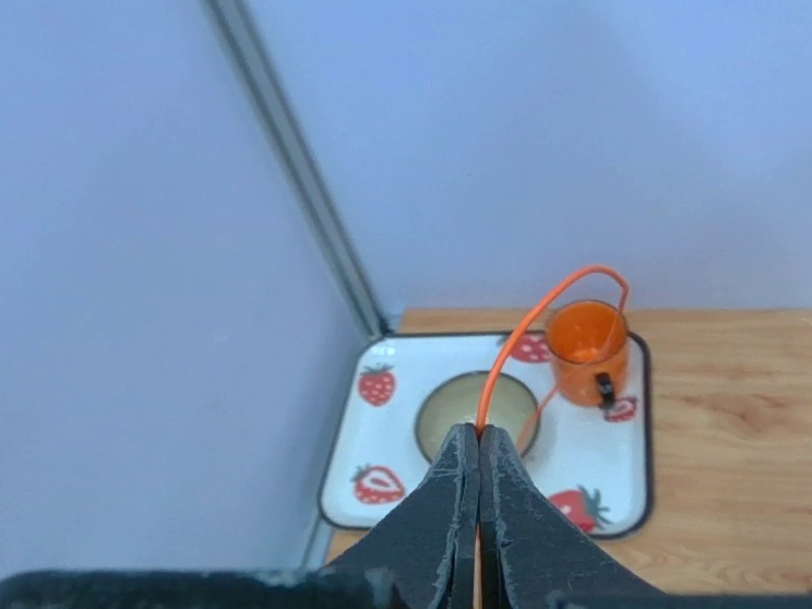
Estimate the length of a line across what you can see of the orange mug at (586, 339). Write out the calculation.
Physical span ≈ 11.5 cm
Edges: (586, 300), (586, 406)
Span in the image = 406 - 300 = 106 px
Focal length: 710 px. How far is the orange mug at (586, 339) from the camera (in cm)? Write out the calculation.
Depth = focal length * physical span / span in the image = 710 * 11.5 / 106 = 77.0 cm
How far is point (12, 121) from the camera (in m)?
0.44
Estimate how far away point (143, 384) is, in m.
0.56
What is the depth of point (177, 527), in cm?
60.4
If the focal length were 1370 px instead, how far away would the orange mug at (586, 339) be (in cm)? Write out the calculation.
Depth = focal length * physical span / span in the image = 1370 * 11.5 / 106 = 148.6 cm
